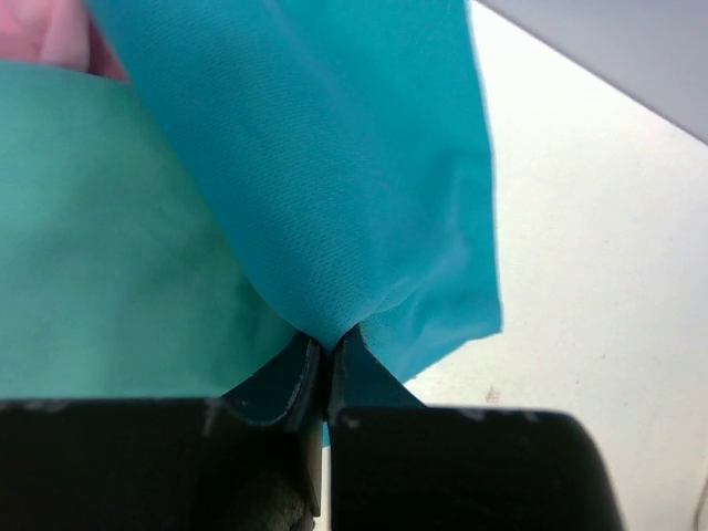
Give me the depth of the pink tee located at <43, 33>. Round it. Say it as you would aloud. Sixteen centimetres.
How far is the surface at <605, 126> located from the pink tee located at <43, 33>? Round it. Say it as you would aloud. Thirty-seven centimetres.
So how far away from us is the deep teal tee located at <332, 167> in this picture? Round it. Say it as you would aloud. Fourteen centimetres.
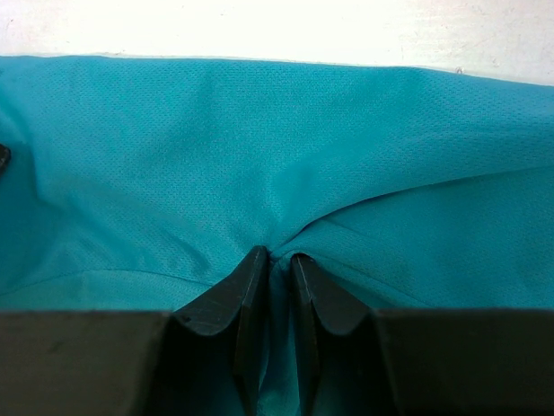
Give me the depth of the teal cloth located at <290, 170>. Round it. Say it as you would aloud. Fourteen centimetres.
How far is the teal cloth located at <290, 170> located from the surface at <184, 80>? Round it. Say it as you would aloud. Six centimetres.
So how far away from us is the surface at <12, 187> in this picture? Round it. Say it as you would aloud. Eighteen centimetres.
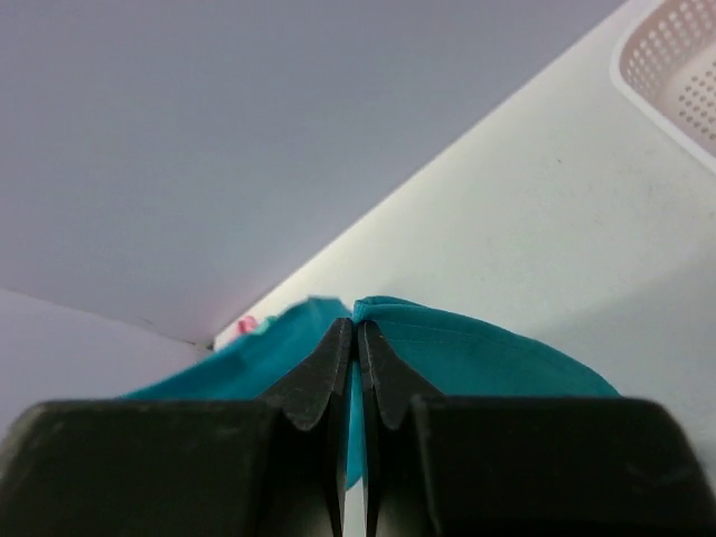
Give me the depth of the cloth located at <481, 352>. Round it. Say it as you would aloud. Sixteen centimetres.
How far is the surface at <172, 228> located from the surface at <190, 81>? Round it. Say it as you would aloud. Twenty-nine centimetres.
So how far away from us is the surface at <190, 81> in this picture? Round it. Say it as you would aloud. Fifty-nine centimetres.
